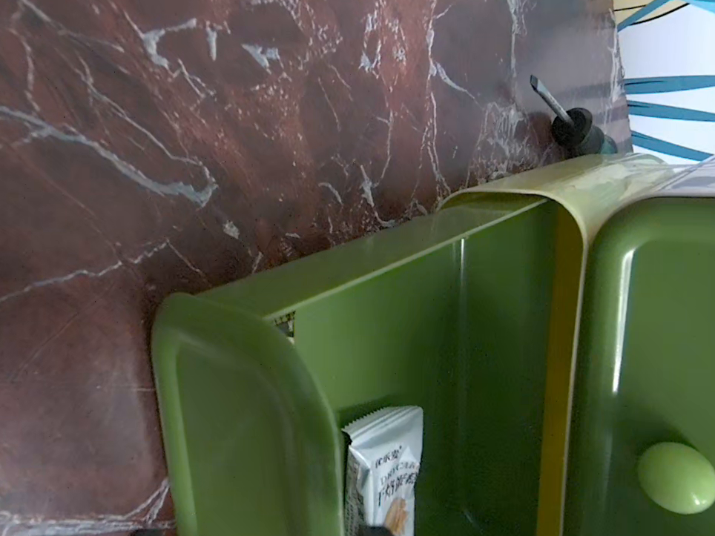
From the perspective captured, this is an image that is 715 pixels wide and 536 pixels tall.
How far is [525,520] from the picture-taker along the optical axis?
1.013 feet

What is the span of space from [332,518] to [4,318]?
0.092 meters

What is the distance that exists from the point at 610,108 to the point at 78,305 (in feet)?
1.754

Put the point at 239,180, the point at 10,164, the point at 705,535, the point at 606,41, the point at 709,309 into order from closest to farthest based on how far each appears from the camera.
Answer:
the point at 10,164 → the point at 239,180 → the point at 709,309 → the point at 705,535 → the point at 606,41

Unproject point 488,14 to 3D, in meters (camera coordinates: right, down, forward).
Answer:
(0.071, -0.135, 0.304)

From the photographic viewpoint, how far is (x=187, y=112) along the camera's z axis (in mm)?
148

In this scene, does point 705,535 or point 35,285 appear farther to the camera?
point 705,535

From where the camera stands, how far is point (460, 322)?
30.1 cm

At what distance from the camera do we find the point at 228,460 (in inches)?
5.14

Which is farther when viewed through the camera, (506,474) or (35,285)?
(506,474)

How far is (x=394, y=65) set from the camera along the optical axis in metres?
0.236

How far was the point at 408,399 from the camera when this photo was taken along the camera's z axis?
0.873ft

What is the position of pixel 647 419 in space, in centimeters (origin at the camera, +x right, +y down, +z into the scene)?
(11.2, 5.7, 22.6)

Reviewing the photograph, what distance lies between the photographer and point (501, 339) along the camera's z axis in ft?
0.964

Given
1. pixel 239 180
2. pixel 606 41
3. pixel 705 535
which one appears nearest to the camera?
pixel 239 180

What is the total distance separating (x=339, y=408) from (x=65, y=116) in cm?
15.5

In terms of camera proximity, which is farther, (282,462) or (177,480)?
(177,480)

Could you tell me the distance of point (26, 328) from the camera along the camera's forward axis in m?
0.116

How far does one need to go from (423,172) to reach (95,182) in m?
0.178

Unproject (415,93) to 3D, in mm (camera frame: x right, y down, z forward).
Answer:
(26, -80, 253)

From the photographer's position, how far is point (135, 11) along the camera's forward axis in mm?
130

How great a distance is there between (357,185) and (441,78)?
3.39 inches

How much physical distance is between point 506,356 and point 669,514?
0.299 feet
